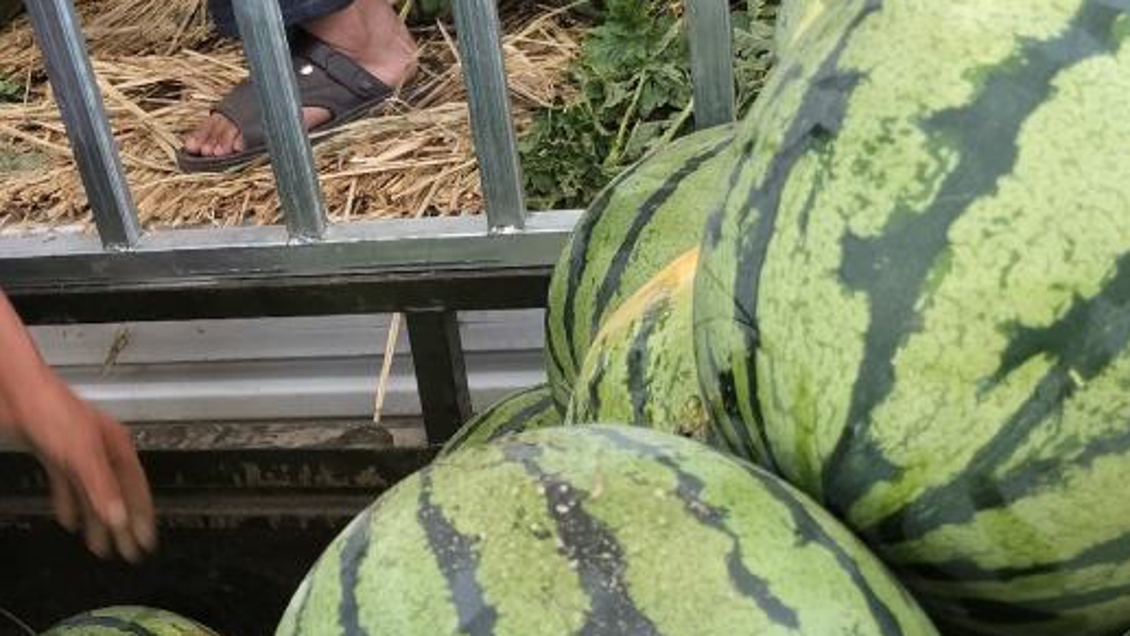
Query: What's the minimum gripper opening that fits around the brown flip-flop near 313,90?
1) 0.09m
2) 0.18m
Result: 1)
Query: camera to the brown flip-flop near 313,90 distance pls
1) 2.24m
2) 4.53m
3) 1.11m
Result: 1)
